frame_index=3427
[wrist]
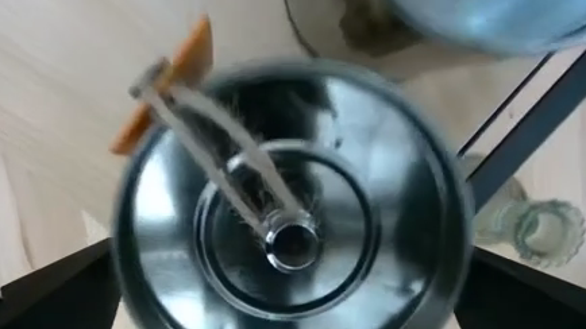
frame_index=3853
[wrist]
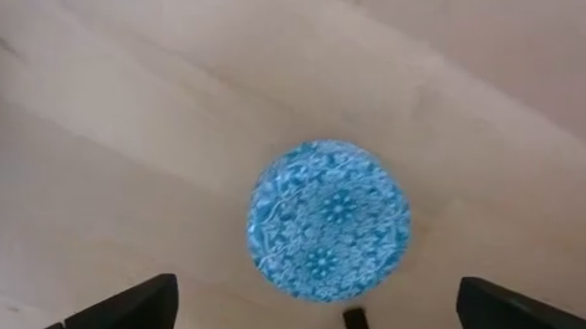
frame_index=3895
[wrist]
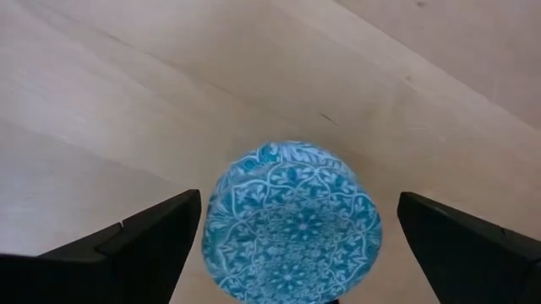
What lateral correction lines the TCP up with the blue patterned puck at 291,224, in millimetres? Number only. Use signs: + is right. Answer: -4
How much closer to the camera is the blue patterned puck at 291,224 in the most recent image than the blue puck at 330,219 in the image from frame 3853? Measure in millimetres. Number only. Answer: 61
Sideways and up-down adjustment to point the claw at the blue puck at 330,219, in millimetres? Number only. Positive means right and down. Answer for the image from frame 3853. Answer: +9, -6
